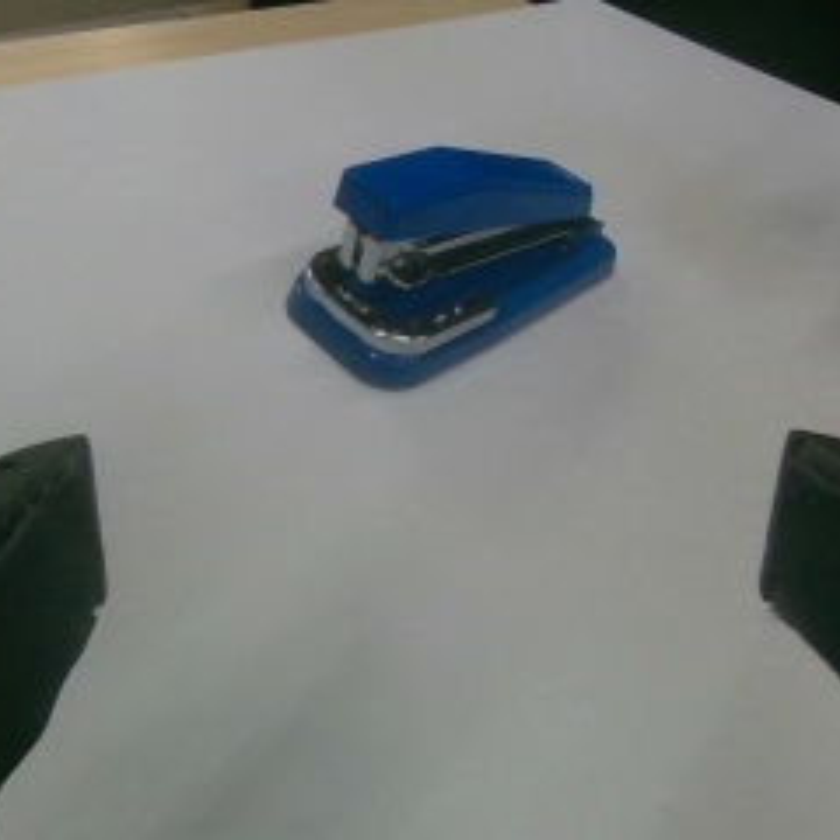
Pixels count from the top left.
Q: Check whether the width of the stapler at column 474, row 246 is under 3cm.
A: no
Q: How far is the stapler at column 474, row 246 from where the picture was taken?
A: approximately 25.4cm
